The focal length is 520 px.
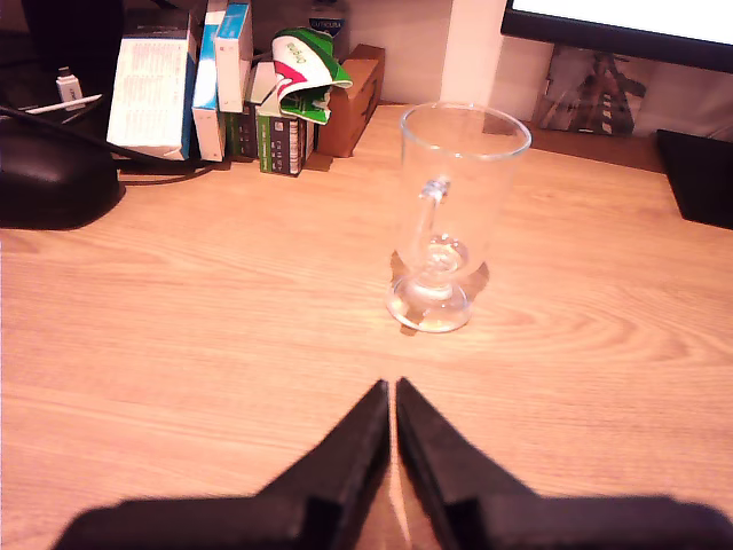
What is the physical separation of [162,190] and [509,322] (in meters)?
0.263

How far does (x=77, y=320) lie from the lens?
0.274 m

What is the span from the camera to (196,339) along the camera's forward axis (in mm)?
272

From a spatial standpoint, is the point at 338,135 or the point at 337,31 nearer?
the point at 338,135

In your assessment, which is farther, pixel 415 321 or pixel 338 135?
pixel 338 135

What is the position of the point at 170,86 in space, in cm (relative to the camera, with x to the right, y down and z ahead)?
(-15.8, -15.0, 39.2)

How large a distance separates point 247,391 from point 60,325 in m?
0.108

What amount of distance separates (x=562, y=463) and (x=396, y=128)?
1.216 ft

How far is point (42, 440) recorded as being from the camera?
0.220 metres

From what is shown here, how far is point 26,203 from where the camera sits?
12.44 inches

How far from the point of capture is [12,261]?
0.304m

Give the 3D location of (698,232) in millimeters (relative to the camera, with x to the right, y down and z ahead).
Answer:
(253, -43, 414)

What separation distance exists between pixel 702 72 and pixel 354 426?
58.2cm

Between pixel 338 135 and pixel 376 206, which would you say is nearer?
pixel 376 206

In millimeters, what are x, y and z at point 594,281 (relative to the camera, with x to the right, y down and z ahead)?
(145, -3, 350)

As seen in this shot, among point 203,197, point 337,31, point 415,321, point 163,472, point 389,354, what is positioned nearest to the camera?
point 163,472

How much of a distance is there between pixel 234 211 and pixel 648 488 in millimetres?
299

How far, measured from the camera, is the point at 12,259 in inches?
12.02

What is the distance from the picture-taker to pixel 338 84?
0.387m

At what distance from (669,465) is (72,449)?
10.46 inches

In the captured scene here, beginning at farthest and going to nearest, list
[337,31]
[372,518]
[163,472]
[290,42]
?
[337,31]
[290,42]
[163,472]
[372,518]

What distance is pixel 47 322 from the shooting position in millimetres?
270

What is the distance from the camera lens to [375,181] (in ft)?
1.398
